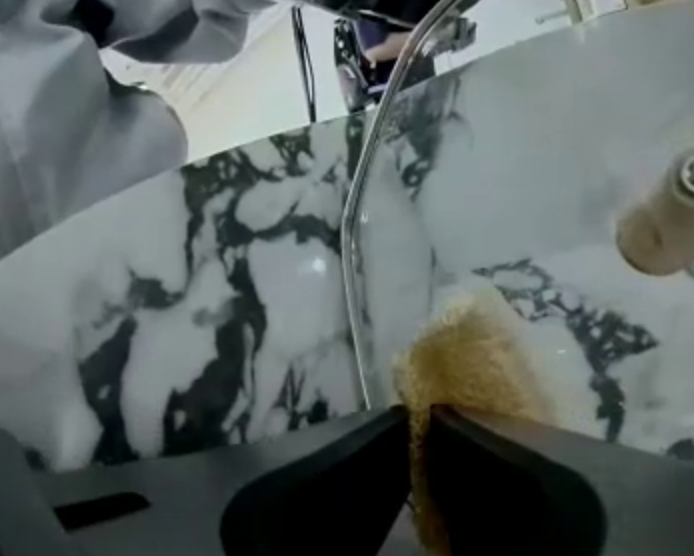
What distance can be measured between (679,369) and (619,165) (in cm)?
15.4

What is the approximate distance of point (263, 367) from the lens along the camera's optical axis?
0.374 feet

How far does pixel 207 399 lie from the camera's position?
0.313 ft

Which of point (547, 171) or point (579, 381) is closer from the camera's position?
point (579, 381)

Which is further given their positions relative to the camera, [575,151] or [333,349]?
[575,151]

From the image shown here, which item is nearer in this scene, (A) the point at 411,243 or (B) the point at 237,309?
(B) the point at 237,309

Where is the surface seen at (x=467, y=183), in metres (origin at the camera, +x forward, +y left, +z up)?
(0.222, -0.095, 0.077)

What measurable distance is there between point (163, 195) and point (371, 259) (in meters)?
0.120

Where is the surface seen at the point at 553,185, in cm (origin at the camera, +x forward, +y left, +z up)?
(18.9, -15.6, 7.2)

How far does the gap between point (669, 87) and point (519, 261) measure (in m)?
0.185

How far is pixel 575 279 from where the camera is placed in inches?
7.09

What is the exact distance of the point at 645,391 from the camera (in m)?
0.094

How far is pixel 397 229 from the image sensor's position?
0.223 metres

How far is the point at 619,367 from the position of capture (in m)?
0.113

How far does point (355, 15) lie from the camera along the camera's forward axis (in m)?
0.167

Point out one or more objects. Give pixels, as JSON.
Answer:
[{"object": "yellow-brown sponge", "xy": [471, 351]}, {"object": "wooden knob", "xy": [691, 205]}, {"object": "glass pot lid", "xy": [577, 141]}]

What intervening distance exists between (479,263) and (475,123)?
4.91 inches

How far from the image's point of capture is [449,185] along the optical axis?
0.229m
